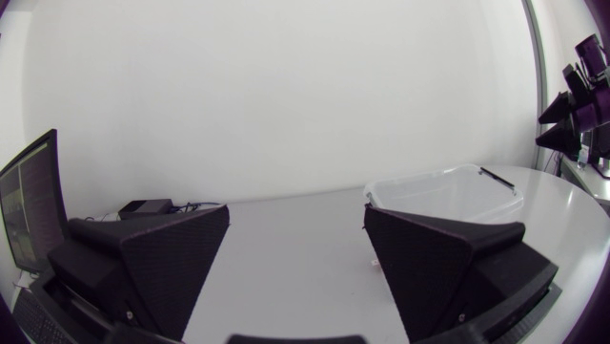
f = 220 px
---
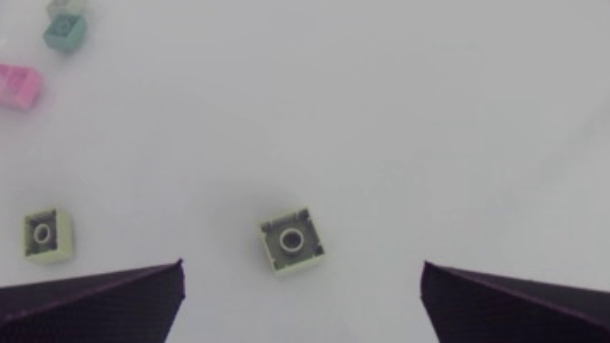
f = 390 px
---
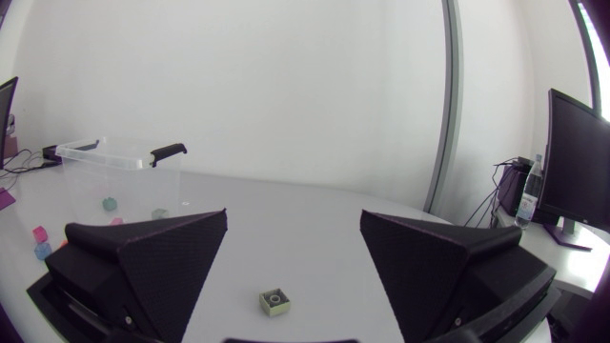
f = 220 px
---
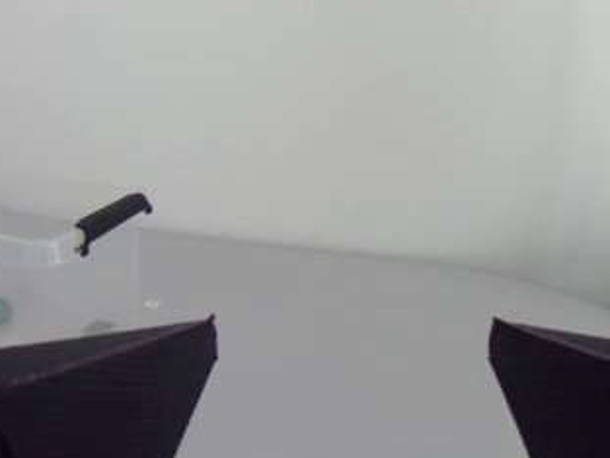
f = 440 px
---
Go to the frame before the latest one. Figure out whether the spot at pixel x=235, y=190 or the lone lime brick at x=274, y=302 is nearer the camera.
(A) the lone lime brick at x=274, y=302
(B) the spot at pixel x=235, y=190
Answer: A
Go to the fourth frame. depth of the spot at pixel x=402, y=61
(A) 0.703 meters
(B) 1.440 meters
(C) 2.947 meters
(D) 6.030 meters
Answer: A
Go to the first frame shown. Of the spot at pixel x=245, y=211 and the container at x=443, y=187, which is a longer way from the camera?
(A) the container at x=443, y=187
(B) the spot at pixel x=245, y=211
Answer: B
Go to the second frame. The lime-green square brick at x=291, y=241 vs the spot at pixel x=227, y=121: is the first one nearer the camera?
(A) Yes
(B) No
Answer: A
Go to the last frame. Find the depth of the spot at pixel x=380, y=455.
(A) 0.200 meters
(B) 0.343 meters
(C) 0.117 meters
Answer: B
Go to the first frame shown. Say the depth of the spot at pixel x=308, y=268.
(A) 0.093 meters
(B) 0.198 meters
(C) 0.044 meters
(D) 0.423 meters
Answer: D
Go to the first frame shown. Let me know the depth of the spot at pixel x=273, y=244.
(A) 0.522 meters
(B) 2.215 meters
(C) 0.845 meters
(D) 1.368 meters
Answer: A
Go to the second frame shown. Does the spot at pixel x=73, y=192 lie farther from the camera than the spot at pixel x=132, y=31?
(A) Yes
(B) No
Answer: B
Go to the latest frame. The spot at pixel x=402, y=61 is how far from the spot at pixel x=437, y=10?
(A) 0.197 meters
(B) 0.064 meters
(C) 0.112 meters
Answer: C
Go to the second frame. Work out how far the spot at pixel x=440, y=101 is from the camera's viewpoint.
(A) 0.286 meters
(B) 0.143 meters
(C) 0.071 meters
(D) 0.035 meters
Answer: A
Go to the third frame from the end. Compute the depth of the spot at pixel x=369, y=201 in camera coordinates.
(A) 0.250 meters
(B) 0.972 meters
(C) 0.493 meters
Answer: A
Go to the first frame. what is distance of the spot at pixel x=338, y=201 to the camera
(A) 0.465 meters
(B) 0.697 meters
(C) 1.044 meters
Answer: B
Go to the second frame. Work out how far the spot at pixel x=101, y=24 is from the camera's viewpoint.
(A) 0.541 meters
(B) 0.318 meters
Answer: B
